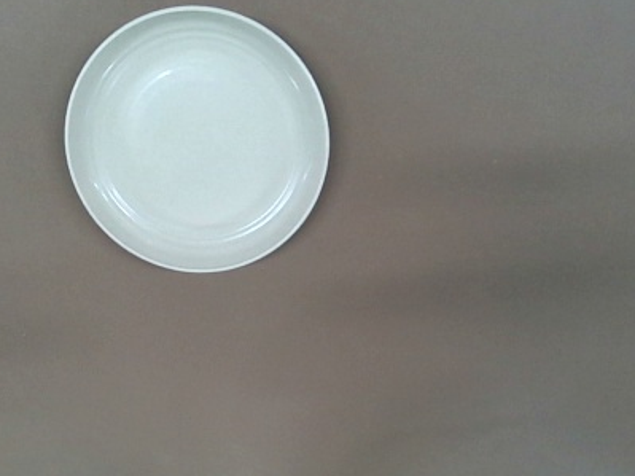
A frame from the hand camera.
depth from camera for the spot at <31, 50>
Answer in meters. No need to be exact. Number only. 0.45
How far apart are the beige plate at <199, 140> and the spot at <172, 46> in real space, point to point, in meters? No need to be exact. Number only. 0.07
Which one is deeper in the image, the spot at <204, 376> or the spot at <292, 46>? spot at <204, 376>
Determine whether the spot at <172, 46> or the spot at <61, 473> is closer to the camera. spot at <172, 46>
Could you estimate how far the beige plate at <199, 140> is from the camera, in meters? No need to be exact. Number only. 0.48
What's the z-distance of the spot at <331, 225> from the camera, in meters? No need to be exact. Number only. 0.52
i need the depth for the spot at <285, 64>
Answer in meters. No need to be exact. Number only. 0.46
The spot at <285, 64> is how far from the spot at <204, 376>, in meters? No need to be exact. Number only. 0.28
